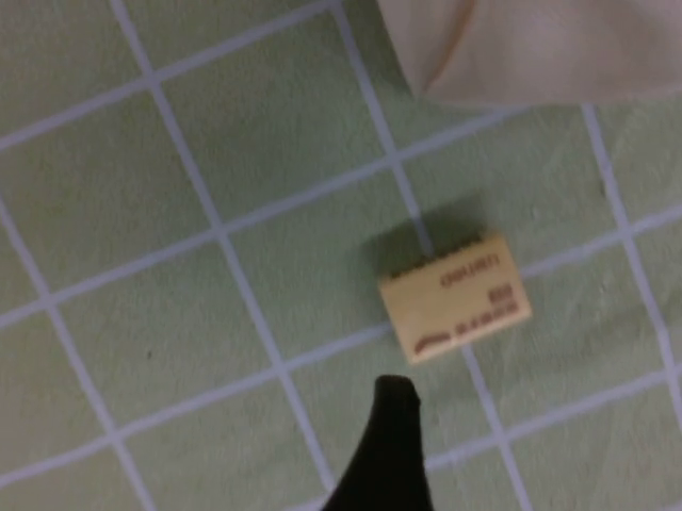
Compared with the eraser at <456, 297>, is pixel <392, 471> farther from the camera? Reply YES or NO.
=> NO
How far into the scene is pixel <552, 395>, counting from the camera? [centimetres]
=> 18.3 centimetres
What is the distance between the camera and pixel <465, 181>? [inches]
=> 6.8 inches
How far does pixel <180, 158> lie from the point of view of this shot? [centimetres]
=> 16.6 centimetres
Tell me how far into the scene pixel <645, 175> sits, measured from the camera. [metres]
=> 0.174 metres
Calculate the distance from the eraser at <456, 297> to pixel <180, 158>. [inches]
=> 3.2 inches
